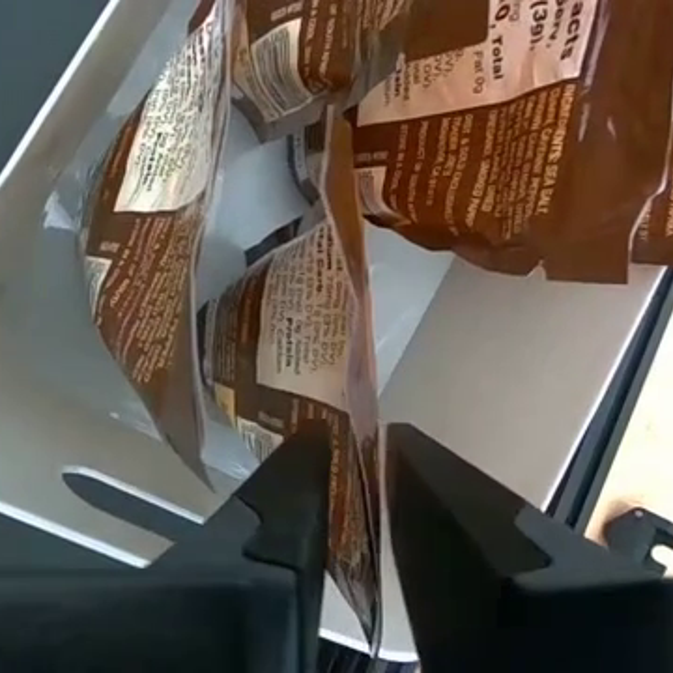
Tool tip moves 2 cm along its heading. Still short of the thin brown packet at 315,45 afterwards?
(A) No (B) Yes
(B) Yes
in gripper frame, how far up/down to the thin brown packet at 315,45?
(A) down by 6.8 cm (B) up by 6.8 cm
(B) up by 6.8 cm
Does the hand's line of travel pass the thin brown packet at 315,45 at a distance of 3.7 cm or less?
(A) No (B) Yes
(A) No
